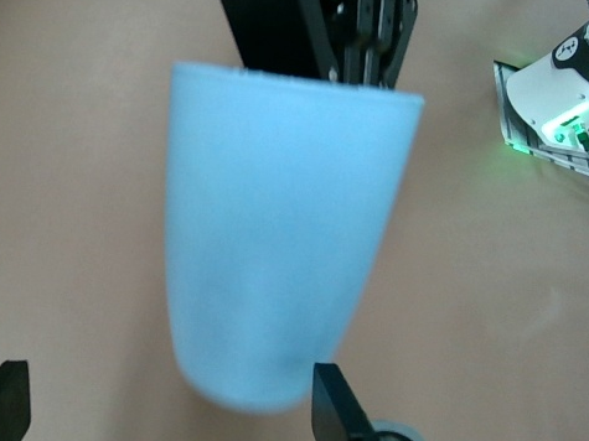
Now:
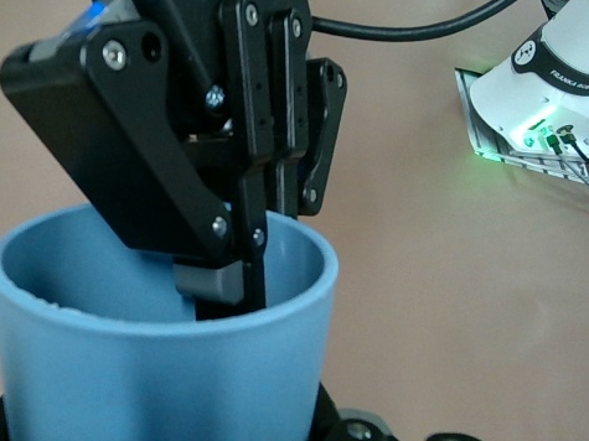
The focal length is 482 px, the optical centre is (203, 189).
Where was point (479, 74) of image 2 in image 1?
[517, 69]
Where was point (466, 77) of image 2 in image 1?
[504, 70]
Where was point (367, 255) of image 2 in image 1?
[393, 226]
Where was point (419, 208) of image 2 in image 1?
[446, 189]
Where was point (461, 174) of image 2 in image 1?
[490, 161]
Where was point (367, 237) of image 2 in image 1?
[394, 209]
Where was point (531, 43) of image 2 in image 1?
[574, 40]
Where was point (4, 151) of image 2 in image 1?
[64, 95]
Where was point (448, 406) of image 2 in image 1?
[456, 370]
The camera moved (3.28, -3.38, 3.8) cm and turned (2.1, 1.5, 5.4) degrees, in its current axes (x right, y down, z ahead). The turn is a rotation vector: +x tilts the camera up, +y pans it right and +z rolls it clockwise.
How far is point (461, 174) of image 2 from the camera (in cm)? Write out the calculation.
In image 1: (490, 161)
Lens distortion: small
Without the rotation = (490, 161) rotated by (-2.1, -1.5, -5.4) degrees = (470, 153)
Parallax in y = 153 - 174 = -21 px
Pixels from centre = 153 - 189 = -36 px
Depth = (focal length × move down - pixels from centre × move ahead) / parallax = (482 × (-3.38) - (-36) × 3.8) / (-21) = (-1629.16 - (-136.8)) / (-21) = -1492.36 / (-21) = 71.1 cm
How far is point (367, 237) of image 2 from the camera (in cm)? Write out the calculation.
In image 1: (394, 209)
Lens distortion: small
Without the rotation = (394, 209) rotated by (-2.1, -1.5, -5.4) degrees = (382, 209)
Parallax in y = 209 - 237 = -28 px
Pixels from centre = 209 - 189 = 20 px
Depth = (focal length × move down - pixels from centre × move ahead) / parallax = (482 × (-3.38) - 20 × 3.8) / (-28) = (-1629.16 - 76) / (-28) = -1705.16 / (-28) = 60.9 cm
